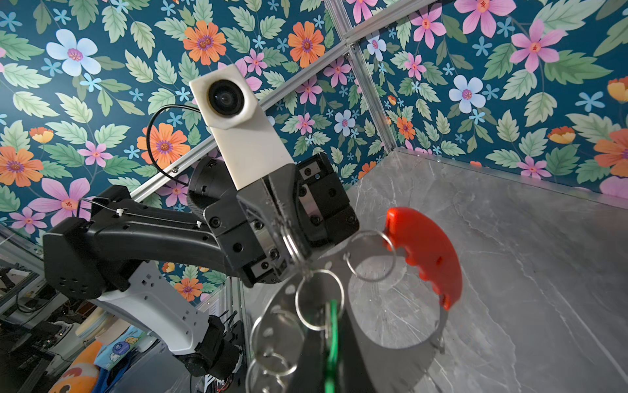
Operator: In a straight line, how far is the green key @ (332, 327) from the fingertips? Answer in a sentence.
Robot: The Euclidean distance from the gripper fingertips to the green key @ (332, 327) is 0.018 m.
